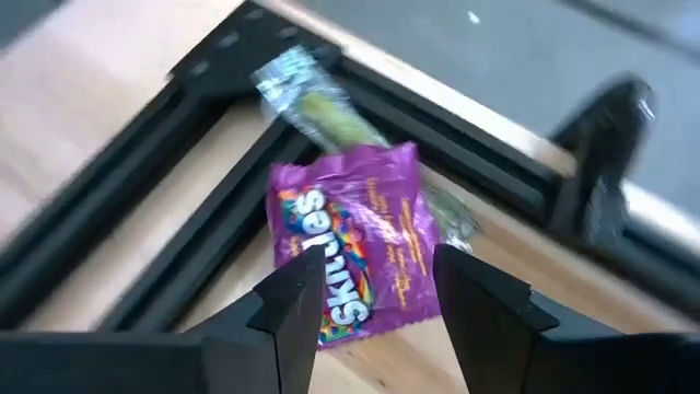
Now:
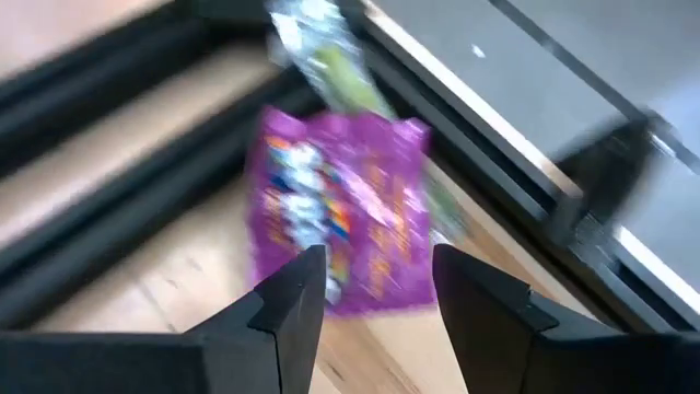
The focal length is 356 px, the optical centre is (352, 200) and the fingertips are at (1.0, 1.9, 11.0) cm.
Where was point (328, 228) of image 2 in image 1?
[344, 257]
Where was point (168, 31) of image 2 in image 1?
[175, 114]
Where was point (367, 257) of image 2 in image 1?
[386, 275]
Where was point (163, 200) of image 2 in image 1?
[202, 264]
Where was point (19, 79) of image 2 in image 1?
[62, 194]
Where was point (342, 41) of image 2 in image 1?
[322, 85]
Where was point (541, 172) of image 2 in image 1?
[535, 160]
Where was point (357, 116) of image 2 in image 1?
[349, 152]
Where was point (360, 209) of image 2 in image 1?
[370, 234]
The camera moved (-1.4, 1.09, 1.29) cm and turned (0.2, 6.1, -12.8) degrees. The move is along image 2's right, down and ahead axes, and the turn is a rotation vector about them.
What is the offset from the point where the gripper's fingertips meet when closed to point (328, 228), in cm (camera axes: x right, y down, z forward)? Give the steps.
Match in image 1: (344, 257)
Lens distortion: small
Without the rotation = (344, 257) rotated by (-0.2, -6.1, 12.8) degrees = (293, 251)
Parallax in x = 293 - 328 = -35 px
Pixels from centre = 293 - 352 = -59 px
Depth = (focal length * move right - pixels from centre * move ahead) / parallax = (356 * (-1.4) - (-59) * 1.29) / (-35) = (-498.4 - (-76.11)) / (-35) = -422.29 / (-35) = 12.1 cm
Right of the camera = (x - centre x) * depth / focal length = (328 - 352) * 12.1 / 356 = -0.8 cm
Down from the camera = (y - centre y) * depth / focal length = (228 - 200) * 12.1 / 356 = 1.0 cm
From the fingertips = (right, down, depth) - fingertips = (-0.8, 1.0, 12.1) - (1.0, 1.9, 11.0) = (-1.8, -0.9, 1.1) cm
If I closed now, would that point be between the fingertips? maybe
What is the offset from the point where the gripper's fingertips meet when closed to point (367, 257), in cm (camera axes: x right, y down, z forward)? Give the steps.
Match in image 1: (386, 275)
Lens distortion: small
Without the rotation = (386, 275) rotated by (-0.2, -6.1, 12.8) degrees = (331, 278)
Parallax in x = 331 - 367 = -36 px
Pixels from centre = 331 - 352 = -21 px
Depth = (focal length * move right - pixels from centre * move ahead) / parallax = (356 * (-1.4) - (-21) * 1.29) / (-36) = (-498.4 - (-27.09)) / (-36) = -471.31 / (-36) = 13.1 cm
Right of the camera = (x - centre x) * depth / focal length = (367 - 352) * 13.1 / 356 = 0.6 cm
Down from the camera = (y - centre y) * depth / focal length = (257 - 200) * 13.1 / 356 = 2.1 cm
From the fingertips = (right, down, depth) - fingertips = (0.6, 2.1, 13.1) - (1.0, 1.9, 11.0) = (-0.4, 0.2, 2.1) cm
If I closed now, would that point be between the fingertips? no
